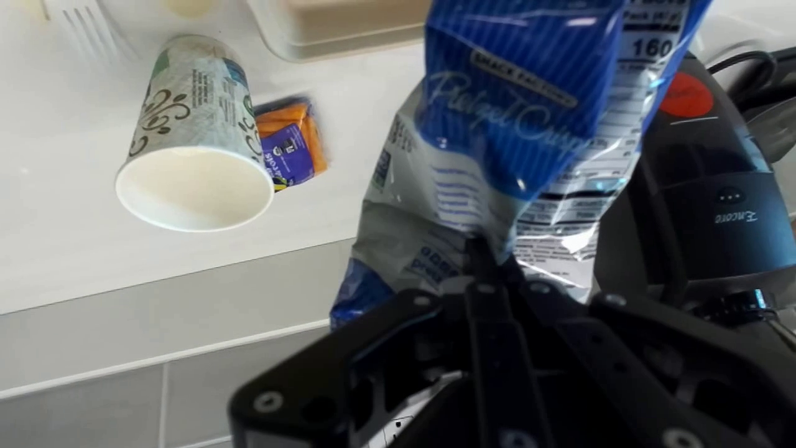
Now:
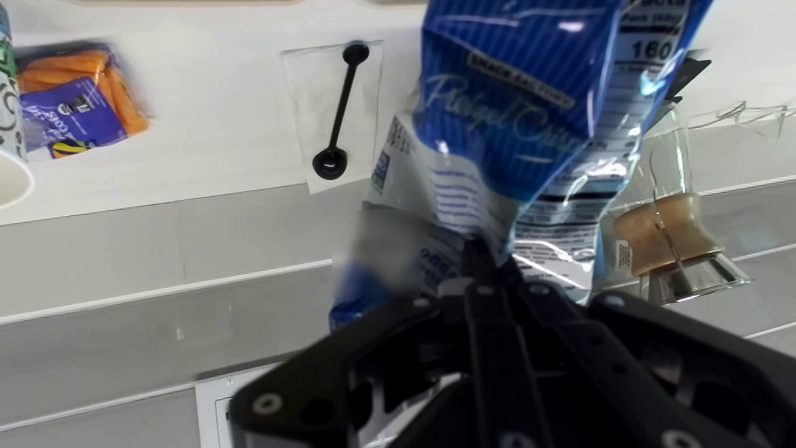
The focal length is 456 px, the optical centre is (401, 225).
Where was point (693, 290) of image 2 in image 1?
out of view
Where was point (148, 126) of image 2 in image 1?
[327, 167]
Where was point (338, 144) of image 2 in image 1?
hidden
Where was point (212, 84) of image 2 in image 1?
[379, 124]
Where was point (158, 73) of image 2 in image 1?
[339, 118]
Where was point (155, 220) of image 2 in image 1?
[322, 258]
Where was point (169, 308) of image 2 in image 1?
hidden
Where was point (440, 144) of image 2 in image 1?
moved
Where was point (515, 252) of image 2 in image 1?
moved
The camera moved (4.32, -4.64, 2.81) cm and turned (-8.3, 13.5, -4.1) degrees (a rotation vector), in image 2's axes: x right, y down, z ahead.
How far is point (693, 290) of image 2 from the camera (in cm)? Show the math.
Same point in image 1: out of view, so can't triangulate
Depth ≈ 47.3 cm
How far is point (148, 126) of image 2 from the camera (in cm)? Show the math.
Same point in image 1: (327, 167)
Lens distortion: small
Without the rotation = (327, 167) rotated by (8.3, -13.5, 4.1) degrees = (213, 81)
Disparity in x = 213 − 148 = 65 px
Pixels from centre = 213 − 401 = -188 px
Depth = (focal length × move right − pixels from centre × move ahead) / disparity = (456 × 4.32 − (-188) × 2.81) / 65 = (1969.92 − (-528.28)) / 65 = 2498.2 / 65 = 38.4 cm
